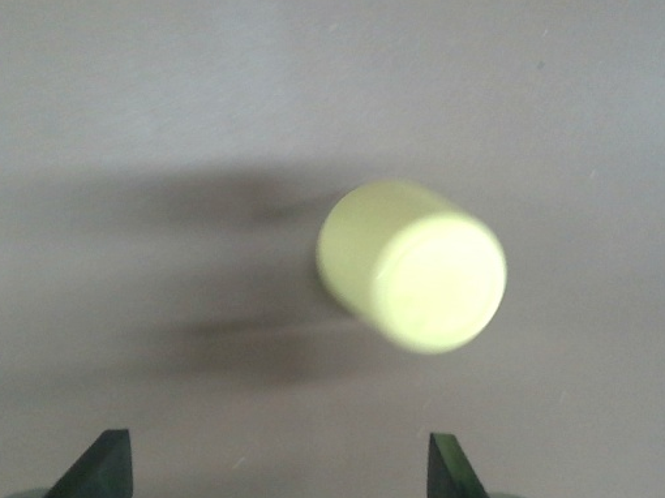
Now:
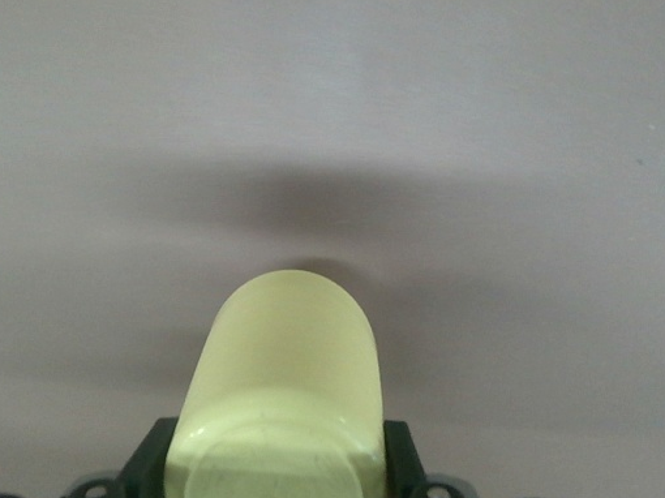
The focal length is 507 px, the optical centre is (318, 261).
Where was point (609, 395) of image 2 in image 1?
[552, 280]
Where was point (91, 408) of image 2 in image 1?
[86, 391]
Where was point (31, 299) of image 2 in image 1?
[4, 294]
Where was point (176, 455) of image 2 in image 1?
moved
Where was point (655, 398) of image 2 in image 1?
[588, 275]
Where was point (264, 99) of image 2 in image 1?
[204, 60]
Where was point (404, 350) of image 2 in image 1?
hidden
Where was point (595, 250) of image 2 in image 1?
[519, 155]
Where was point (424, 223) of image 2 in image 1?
[371, 154]
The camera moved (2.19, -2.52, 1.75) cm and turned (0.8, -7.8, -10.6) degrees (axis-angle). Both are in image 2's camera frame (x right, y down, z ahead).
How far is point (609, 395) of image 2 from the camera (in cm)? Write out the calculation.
Match in image 1: (552, 280)
Lens distortion: small
With the camera's turn undone = (552, 280) rotated by (-0.8, 7.8, 10.6) degrees = (633, 342)
Shift in y = 342 - 395 = -53 px
Pixels from centre = 342 - 261 = 81 px
Depth = (focal length * move down - pixels from centre * move ahead) / shift = (507 * (-2.52) - 81 * 1.75) / (-53) = (-1277.64 - 141.75) / (-53) = -1419.39 / (-53) = 26.8 cm
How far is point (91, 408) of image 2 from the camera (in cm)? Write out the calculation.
Match in image 1: (86, 391)
Lens distortion: small
With the camera's turn undone = (86, 391) rotated by (-0.8, 7.8, 10.6) degrees = (145, 355)
Shift in x = 145 - 91 = 54 px
Pixels from centre = 145 - 318 = -173 px
Depth = (focal length * move right - pixels from centre * move ahead) / shift = (507 * 2.19 - (-173) * 1.75) / 54 = (1110.33 - (-302.75)) / 54 = 1413.08 / 54 = 26.2 cm
